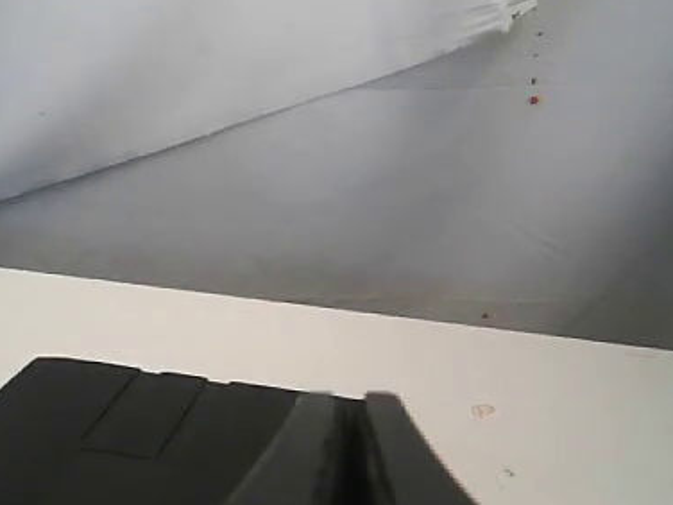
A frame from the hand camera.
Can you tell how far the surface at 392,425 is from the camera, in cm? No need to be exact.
10 cm from the camera.
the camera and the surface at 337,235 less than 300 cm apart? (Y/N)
Y
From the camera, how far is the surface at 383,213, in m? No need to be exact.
It's about 1.00 m away.
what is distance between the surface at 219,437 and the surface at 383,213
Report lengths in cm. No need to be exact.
Close to 60 cm.
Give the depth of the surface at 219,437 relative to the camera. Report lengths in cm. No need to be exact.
Its depth is about 43 cm.
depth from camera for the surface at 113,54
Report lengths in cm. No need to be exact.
The depth is 96 cm.
